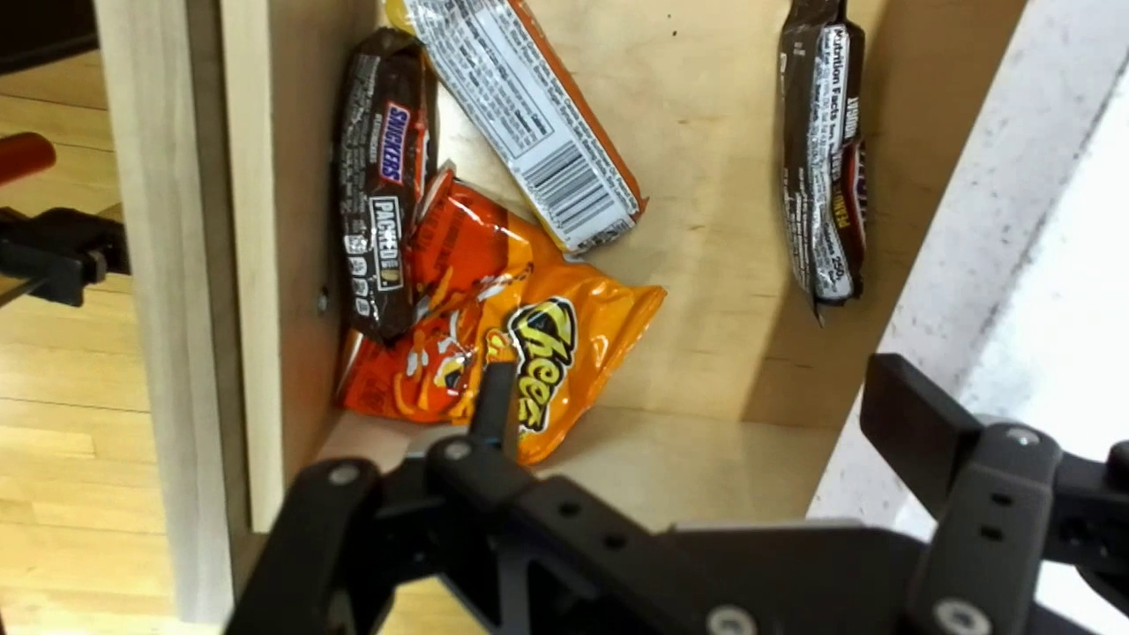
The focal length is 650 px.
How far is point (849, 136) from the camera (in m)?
0.249
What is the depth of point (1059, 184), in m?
0.137
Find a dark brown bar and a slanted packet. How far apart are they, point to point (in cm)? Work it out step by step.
Dark brown bar: at (826, 159), depth ≈ 25.2 cm
Slanted packet: at (530, 123), depth ≈ 24.3 cm
Difference in the image plane ≈ 11.5 cm
Depth difference = 25.2 - 24.3 = 0.9 cm
Straight-line distance = sqrt(difference in the image plane^2 + depth difference^2) = sqrt(11.5^2 + 0.9^2) = 11.5 cm
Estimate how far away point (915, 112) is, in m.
0.264
